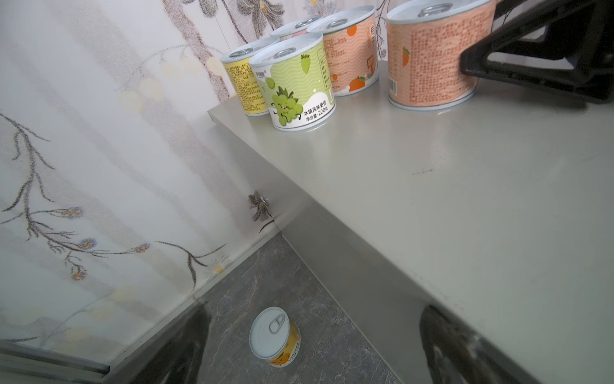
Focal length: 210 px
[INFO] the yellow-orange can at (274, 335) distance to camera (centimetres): 36.9
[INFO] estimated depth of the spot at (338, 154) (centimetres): 17.2
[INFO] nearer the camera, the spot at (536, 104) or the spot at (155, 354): spot at (155, 354)
